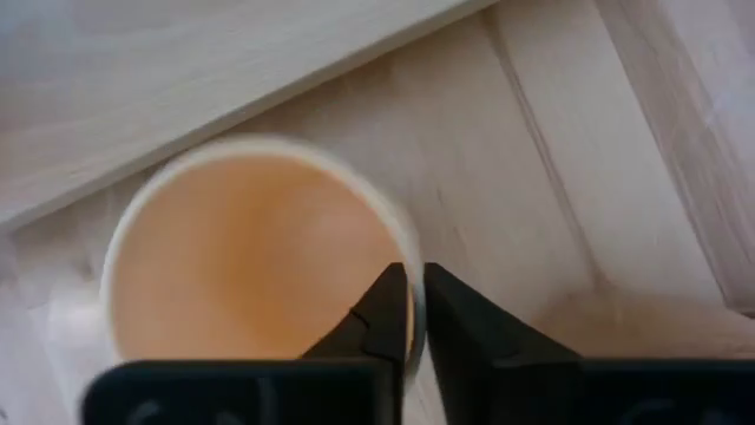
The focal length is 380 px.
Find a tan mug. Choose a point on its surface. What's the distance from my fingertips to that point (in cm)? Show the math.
Where the fingertips would meet: pixel (416, 283), depth ≈ 11.0 cm
Tan mug: pixel (261, 236), depth ≈ 14.5 cm
Ahead = object depth - fingertip depth = 14.5 - 11.0 = 3.5 cm
Right of the fingertips ≈ -5.6 cm
Down from the fingertips ≈ -1.1 cm
Distance = √(ahead² + right² + down²) = √(3.5² + (-5.6)² + (-1.1)²) = 6.7 cm
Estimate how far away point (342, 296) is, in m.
0.156
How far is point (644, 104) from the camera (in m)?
0.163
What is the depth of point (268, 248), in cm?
14.9
